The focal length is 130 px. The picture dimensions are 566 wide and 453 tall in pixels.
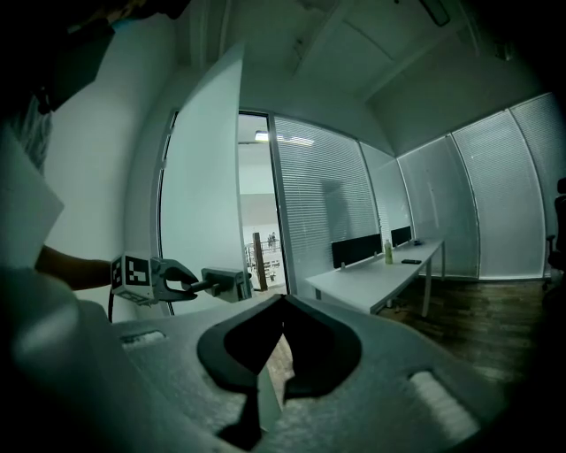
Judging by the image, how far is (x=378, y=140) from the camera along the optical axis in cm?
171.3

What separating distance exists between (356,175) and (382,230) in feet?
2.44

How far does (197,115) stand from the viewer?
0.86 m

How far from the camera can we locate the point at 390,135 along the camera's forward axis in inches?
72.28

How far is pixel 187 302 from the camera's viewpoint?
72.9cm

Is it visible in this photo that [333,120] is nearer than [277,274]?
Yes

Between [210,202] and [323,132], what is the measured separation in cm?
140.4

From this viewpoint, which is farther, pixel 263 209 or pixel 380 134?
pixel 263 209

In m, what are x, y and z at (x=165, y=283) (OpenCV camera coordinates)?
(-0.267, 0.131, 0.228)

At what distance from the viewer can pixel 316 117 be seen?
4.186 ft

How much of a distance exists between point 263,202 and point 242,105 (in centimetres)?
207.7

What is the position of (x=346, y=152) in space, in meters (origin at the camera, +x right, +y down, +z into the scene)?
(0.744, -0.876, 1.408)

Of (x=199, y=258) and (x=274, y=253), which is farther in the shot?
(x=274, y=253)

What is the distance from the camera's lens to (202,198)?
0.84 meters

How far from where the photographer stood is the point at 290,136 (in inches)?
45.43

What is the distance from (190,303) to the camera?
2.408 ft

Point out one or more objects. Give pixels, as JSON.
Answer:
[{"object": "handle", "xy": [226, 283]}]

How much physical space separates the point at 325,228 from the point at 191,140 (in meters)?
1.36
